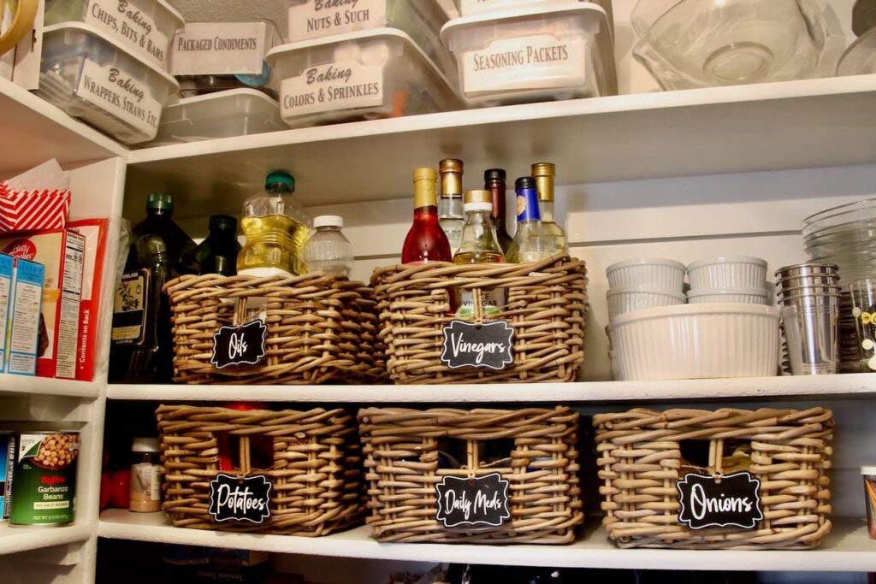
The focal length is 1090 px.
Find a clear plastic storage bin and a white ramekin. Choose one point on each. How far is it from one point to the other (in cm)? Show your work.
Clear plastic storage bin: pixel (358, 79), depth ≈ 137.4 cm
White ramekin: pixel (696, 341), depth ≈ 123.7 cm
Difference across the image ≈ 51.0 cm
Depth difference = 137.4 - 123.7 = 13.7 cm
Straight-line distance = sqrt(difference across the image^2 + depth difference^2) = sqrt(51.0^2 + 13.7^2) = 52.8 cm
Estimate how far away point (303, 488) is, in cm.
131.0
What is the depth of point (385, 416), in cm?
127.8
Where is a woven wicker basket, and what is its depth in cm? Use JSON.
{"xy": [665, 463], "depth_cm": 121.4}
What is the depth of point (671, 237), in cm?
151.1
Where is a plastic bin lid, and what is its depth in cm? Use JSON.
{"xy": [356, 36], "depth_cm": 136.8}
